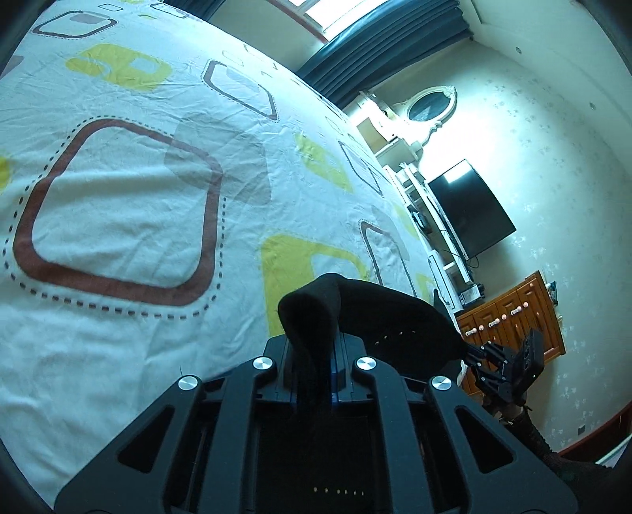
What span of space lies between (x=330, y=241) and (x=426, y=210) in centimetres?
201.1

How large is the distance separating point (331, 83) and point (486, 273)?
269.2 cm

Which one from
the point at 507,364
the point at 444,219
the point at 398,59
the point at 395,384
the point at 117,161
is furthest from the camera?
the point at 398,59

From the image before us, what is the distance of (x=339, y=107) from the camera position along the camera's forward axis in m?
2.738

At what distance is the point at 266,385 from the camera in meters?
0.071

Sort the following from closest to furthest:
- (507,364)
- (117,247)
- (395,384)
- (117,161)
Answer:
(395,384)
(117,247)
(117,161)
(507,364)

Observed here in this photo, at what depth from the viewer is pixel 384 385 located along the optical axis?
2.65 inches

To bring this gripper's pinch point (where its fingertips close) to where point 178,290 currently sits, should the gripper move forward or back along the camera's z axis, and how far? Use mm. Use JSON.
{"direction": "forward", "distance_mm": 54}

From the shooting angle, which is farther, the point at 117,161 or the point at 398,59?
the point at 398,59

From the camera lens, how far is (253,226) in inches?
11.66

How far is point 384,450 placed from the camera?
0.141 feet

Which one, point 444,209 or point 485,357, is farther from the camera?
point 444,209

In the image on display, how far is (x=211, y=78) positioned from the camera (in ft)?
1.371

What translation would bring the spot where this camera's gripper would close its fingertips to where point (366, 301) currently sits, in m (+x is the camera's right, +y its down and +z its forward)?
(0.035, -0.004, 0.031)

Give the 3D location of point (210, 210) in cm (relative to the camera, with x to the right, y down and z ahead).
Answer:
(-12.0, -5.1, 25.6)

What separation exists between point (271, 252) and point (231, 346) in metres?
0.134

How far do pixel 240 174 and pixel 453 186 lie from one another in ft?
7.043

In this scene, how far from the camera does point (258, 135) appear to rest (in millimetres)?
430

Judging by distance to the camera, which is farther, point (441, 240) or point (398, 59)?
point (398, 59)

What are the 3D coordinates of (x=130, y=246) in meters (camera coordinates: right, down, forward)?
(-0.158, -0.008, 0.164)

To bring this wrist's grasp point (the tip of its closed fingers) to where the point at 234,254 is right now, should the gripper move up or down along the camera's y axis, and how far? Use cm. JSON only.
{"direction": "up", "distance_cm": 3.6}

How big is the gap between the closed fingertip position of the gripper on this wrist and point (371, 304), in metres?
0.052

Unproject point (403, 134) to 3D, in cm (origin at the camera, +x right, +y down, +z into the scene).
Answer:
(99.2, -137.2, 238.4)

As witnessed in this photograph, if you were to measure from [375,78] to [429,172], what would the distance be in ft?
4.836

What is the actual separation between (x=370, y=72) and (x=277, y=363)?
10.979ft

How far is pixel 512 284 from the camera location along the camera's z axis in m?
1.559

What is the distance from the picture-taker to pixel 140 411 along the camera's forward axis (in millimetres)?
109
